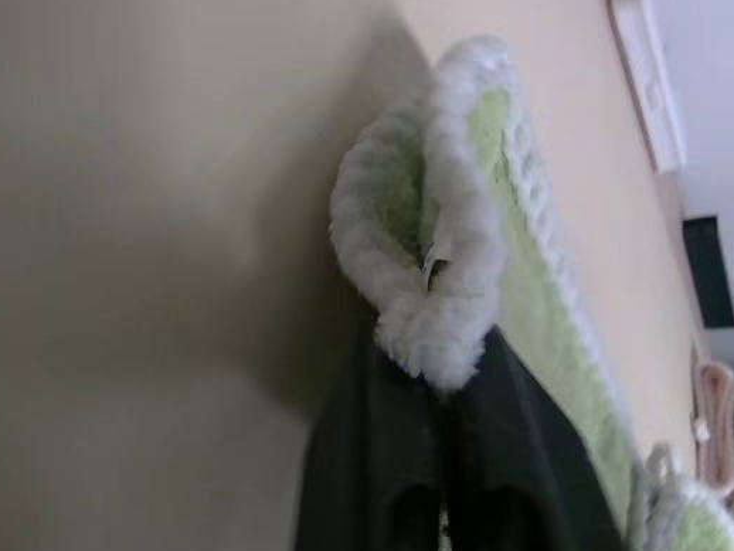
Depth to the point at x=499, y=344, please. Roughly 6.9 cm.
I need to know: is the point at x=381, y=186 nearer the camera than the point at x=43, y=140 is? No.
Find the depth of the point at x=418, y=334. Roughly 6.8 cm.
